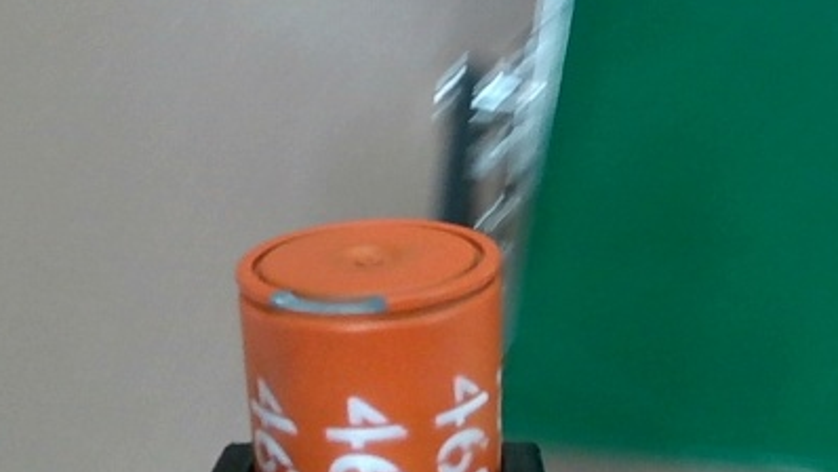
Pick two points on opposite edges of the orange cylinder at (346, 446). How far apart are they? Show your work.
Actual span ≈ 3.9 cm
Edges: (255, 448), (499, 445)
Span in pixels = √((499 − 255)² + (448 − 445)²) = 244 px
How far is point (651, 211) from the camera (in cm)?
25.0
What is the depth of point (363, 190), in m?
0.314
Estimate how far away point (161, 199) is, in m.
0.311
